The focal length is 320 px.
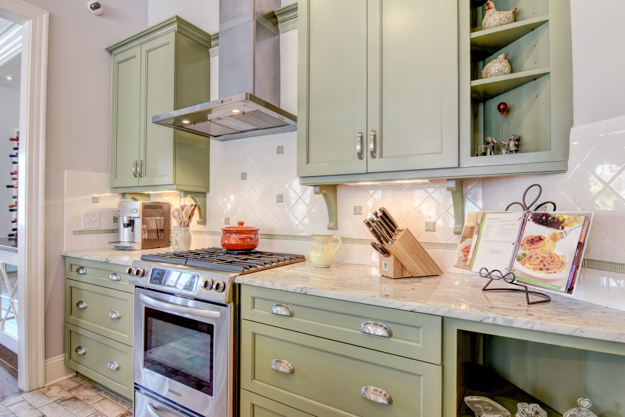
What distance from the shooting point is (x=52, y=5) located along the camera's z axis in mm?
2383

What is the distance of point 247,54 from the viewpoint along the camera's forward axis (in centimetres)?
206

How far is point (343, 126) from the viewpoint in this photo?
64.2 inches

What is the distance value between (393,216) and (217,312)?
3.48ft

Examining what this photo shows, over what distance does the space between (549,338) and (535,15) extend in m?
1.29

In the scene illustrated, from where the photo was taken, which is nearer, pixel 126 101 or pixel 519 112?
pixel 519 112

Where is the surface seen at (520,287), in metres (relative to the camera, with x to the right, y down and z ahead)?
(0.82, 0.31, 1.27)

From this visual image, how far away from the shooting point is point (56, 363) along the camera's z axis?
94.0 inches

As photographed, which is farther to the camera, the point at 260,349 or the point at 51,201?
the point at 51,201

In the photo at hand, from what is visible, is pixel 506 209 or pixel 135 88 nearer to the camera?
pixel 506 209

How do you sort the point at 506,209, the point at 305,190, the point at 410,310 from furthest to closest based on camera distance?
1. the point at 305,190
2. the point at 506,209
3. the point at 410,310

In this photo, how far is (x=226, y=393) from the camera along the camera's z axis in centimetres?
148

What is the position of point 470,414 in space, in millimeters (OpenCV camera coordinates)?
(551, 716, 1122)

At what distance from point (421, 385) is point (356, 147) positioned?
1.03 metres

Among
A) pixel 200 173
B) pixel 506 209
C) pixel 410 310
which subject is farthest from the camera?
pixel 200 173

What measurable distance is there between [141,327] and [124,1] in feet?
9.02

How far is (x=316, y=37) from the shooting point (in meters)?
1.72

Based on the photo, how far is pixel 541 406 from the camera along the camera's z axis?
1145mm

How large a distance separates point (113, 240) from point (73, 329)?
74 cm

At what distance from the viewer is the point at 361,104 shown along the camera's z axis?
1577 millimetres

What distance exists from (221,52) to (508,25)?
1.70 metres

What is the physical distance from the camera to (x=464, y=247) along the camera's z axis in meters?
1.43

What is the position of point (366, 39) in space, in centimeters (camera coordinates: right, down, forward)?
(26, -82, 157)
